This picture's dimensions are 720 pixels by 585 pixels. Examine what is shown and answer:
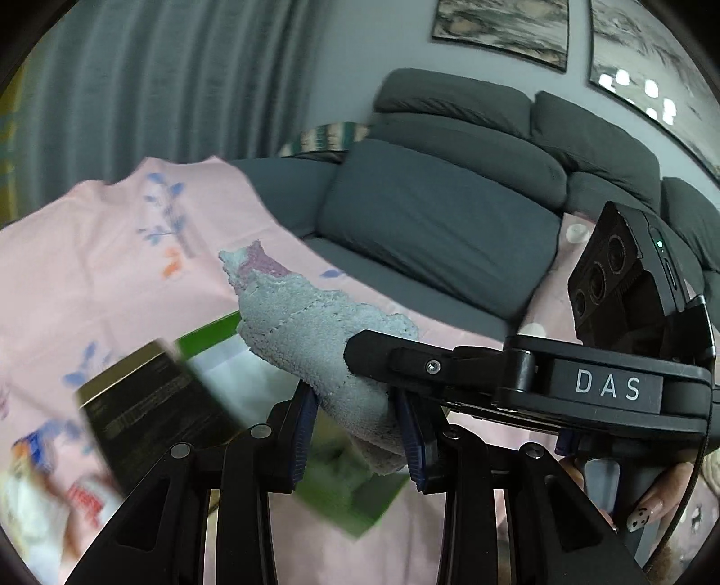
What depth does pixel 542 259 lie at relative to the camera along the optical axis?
574mm

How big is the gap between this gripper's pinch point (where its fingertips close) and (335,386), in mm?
33

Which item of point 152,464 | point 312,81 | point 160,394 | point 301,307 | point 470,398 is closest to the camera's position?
point 470,398

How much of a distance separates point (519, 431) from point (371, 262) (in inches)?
21.95

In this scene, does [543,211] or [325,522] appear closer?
[325,522]

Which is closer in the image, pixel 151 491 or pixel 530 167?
pixel 151 491

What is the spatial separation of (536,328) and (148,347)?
2.186 ft

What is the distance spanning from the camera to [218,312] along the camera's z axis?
1.398 ft

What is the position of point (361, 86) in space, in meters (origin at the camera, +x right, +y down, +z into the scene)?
(0.019, -1.013, 0.966)

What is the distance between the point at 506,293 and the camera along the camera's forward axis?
23.75 inches

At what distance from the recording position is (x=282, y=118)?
1.044 metres

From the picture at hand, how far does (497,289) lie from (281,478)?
0.661 meters

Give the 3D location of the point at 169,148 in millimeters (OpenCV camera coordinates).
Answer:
(-673, -574, 704)

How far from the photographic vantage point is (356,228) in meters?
0.740

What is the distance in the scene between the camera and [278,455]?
68 mm

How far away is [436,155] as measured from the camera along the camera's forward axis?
73.9 cm

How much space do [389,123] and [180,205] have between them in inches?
28.72

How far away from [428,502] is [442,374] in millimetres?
237

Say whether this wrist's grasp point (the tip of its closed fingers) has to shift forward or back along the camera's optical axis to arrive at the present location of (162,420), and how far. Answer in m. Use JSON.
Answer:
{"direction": "forward", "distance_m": 0.034}

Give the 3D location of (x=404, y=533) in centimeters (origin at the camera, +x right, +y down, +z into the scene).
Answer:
(4.5, 21.6, 19.9)

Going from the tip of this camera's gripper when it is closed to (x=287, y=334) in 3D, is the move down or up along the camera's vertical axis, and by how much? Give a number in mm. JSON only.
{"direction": "up", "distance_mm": 25}

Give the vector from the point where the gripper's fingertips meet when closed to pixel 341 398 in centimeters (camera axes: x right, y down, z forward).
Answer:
(-0.6, -0.2, -3.1)

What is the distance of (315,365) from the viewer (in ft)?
0.327

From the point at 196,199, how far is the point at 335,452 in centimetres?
55.6

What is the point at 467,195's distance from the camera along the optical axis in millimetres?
658

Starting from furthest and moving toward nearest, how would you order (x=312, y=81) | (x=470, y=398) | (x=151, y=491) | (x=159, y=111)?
(x=312, y=81), (x=159, y=111), (x=470, y=398), (x=151, y=491)

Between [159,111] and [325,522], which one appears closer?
[325,522]
